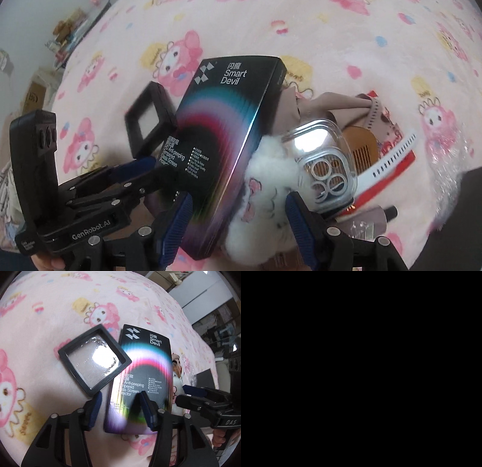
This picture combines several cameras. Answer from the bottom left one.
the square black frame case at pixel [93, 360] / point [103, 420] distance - 7.7 centimetres
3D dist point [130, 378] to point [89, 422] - 7.8 centimetres
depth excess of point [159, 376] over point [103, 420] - 3.2 centimetres
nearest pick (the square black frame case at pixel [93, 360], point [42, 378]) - point [42, 378]
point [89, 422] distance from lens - 6.0 centimetres
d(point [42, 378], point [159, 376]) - 15.4 centimetres
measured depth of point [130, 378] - 12.2 centimetres
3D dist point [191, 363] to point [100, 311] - 42.2 centimetres
